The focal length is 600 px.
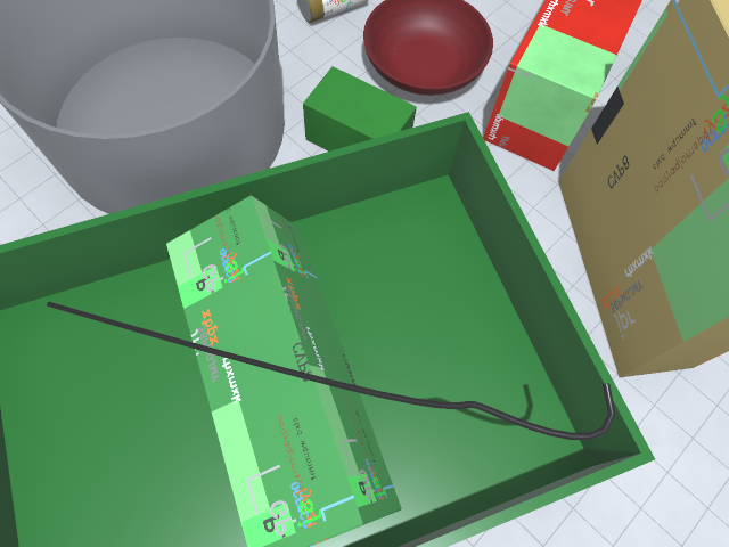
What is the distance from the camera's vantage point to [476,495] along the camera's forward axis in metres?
0.40

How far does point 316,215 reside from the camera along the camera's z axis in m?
0.48

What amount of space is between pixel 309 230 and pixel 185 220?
98 mm

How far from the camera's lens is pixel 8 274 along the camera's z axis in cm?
40.1

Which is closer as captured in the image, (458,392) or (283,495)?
(283,495)

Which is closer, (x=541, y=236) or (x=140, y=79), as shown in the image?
(x=541, y=236)

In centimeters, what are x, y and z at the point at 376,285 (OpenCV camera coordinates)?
(0.9, 0.9, 45.7)

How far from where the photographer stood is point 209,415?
16.26 inches

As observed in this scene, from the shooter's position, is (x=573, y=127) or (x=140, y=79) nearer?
(x=573, y=127)

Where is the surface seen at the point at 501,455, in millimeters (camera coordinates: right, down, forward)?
(94, 125, 410)

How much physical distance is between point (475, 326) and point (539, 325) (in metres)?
0.05

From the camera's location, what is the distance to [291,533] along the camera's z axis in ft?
1.05

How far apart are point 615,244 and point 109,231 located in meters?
0.35

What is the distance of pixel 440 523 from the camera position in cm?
39.1

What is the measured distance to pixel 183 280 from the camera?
385 mm

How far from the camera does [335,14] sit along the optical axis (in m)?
0.57

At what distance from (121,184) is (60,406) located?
0.522 ft

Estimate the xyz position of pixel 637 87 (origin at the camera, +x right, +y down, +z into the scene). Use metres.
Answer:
(0.171, -0.117, 0.374)

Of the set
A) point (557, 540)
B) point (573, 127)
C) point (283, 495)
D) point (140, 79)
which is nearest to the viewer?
point (283, 495)

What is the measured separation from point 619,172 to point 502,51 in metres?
0.21

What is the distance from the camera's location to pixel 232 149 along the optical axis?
0.43m

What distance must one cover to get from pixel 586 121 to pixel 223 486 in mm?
423

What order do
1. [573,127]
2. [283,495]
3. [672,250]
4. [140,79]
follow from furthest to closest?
[140,79], [573,127], [672,250], [283,495]
